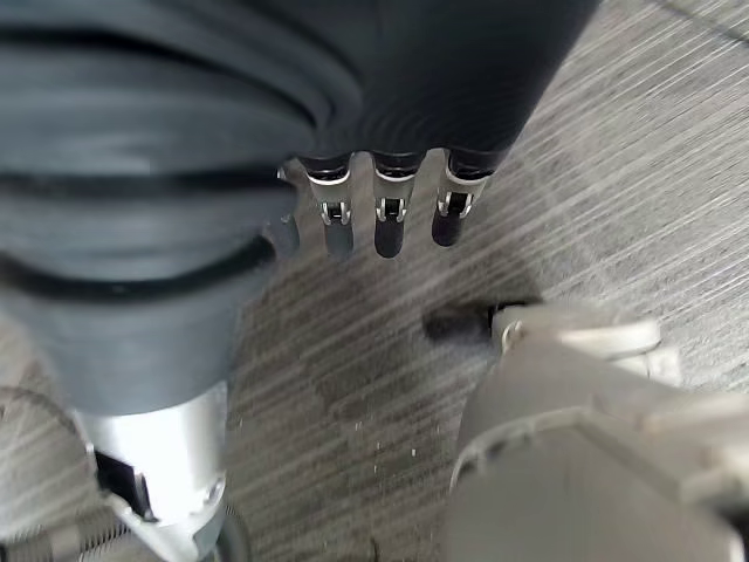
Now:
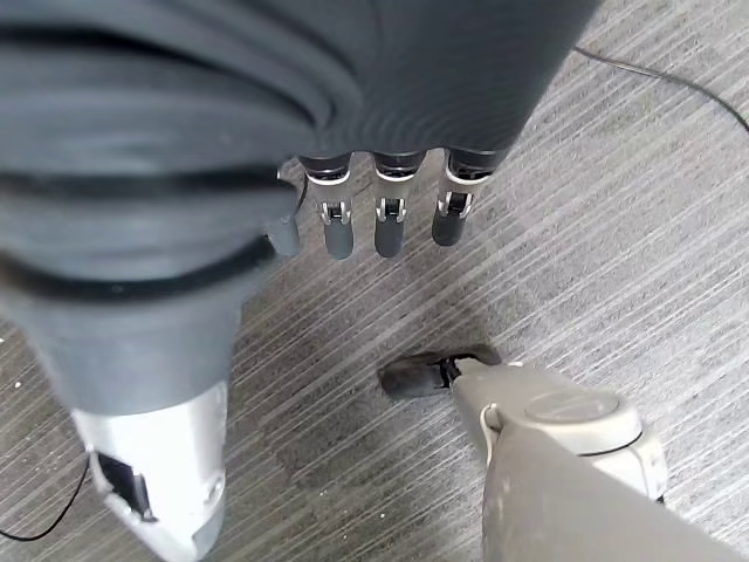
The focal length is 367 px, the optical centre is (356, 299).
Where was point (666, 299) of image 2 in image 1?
[725, 265]
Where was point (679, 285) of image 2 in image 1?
[739, 252]
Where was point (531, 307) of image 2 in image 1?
[587, 263]
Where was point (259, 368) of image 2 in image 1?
[307, 302]
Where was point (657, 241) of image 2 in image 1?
[721, 207]
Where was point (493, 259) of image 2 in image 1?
[552, 213]
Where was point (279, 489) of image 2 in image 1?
[315, 418]
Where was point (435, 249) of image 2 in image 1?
[494, 199]
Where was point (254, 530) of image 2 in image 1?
[288, 456]
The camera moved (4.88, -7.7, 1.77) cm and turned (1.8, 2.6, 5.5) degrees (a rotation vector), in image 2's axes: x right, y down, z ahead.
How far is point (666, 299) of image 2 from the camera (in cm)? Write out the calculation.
In image 1: (725, 265)
Lens distortion: small
With the camera's turn undone = (725, 265) rotated by (-1.8, -2.6, -5.5) degrees = (688, 245)
Parallax in y = 245 - 299 = -54 px
Pixels from centre = 245 - 299 = -54 px
Depth = (focal length * move down - pixels from centre * move ahead) / parallax = (367 * (-7.7) - (-54) * 1.77) / (-54) = (-2825.9 - (-95.58)) / (-54) = -2730.32 / (-54) = 50.6 cm
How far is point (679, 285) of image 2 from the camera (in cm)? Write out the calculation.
In image 1: (739, 252)
Lens distortion: small
With the camera's turn undone = (739, 252) rotated by (-1.8, -2.6, -5.5) degrees = (699, 232)
Parallax in y = 232 - 285 = -53 px
Pixels from centre = 232 - 299 = -67 px
Depth = (focal length * move down - pixels from centre * move ahead) / parallax = (367 * (-7.7) - (-67) * 1.77) / (-53) = (-2825.9 - (-118.59)) / (-53) = -2707.31 / (-53) = 51.1 cm
